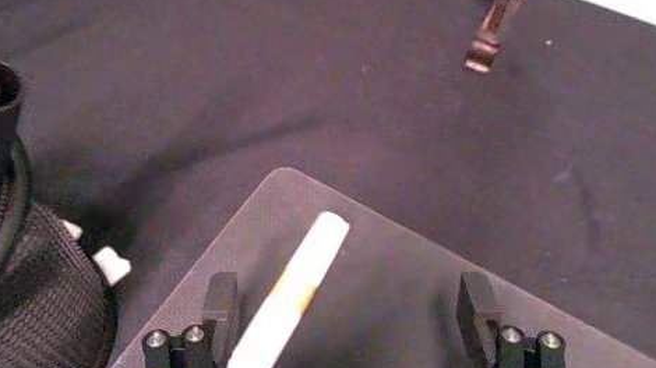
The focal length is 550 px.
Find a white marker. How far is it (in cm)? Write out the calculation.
Pixel: (265, 338)
Edges: (262, 307), (295, 326)
Size in the image = √((295 − 262)² + (326 − 307)²) = 38 px
True size ≈ 1.5 cm
Depth = focal length × true size / size in the image = 550 × 1.5 / 38 = 21.7 cm
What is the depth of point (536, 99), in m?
0.293
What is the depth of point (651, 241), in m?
0.241
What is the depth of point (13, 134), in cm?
12.8
